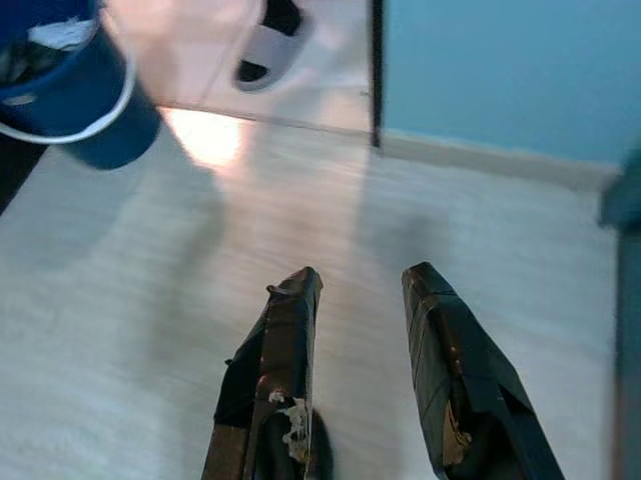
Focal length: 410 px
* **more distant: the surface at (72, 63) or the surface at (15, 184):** The surface at (15, 184).
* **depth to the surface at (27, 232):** 34.6 inches.
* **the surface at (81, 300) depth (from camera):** 32.0 inches.
